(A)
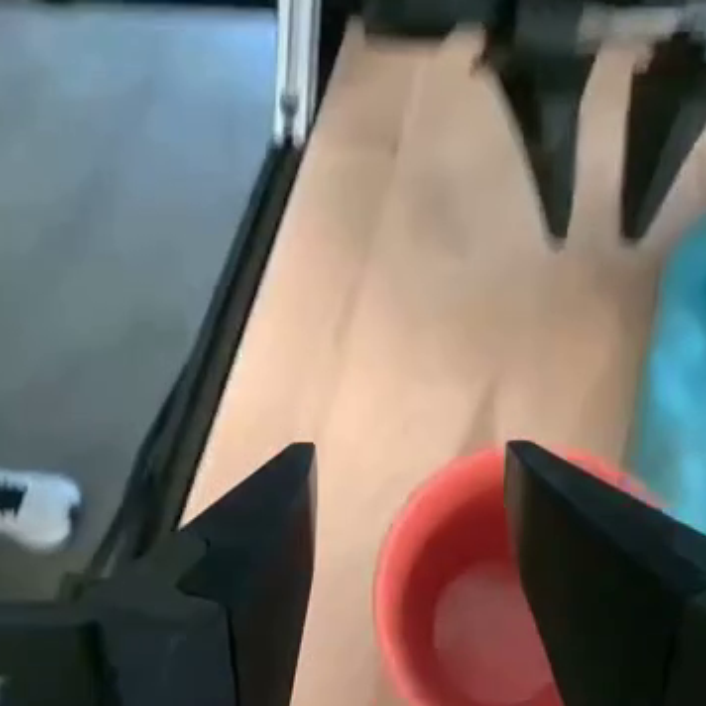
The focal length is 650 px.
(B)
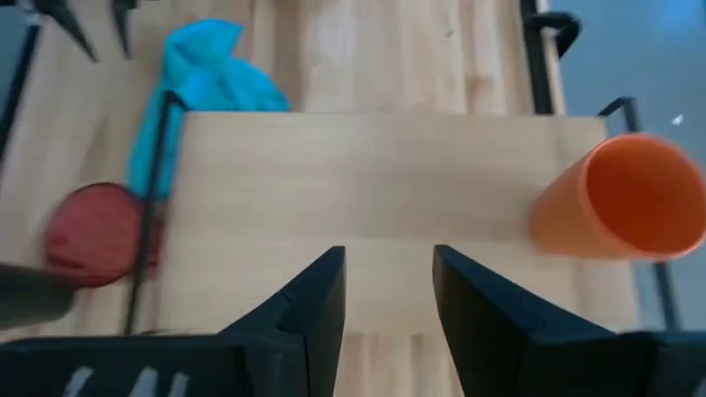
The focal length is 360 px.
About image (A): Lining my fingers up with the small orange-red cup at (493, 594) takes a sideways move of 4.3 cm to the right.
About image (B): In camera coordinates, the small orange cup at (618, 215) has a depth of 28.5 cm.
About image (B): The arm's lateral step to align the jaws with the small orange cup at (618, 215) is 19.8 cm to the right.
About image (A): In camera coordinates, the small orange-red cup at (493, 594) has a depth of 25.2 cm.
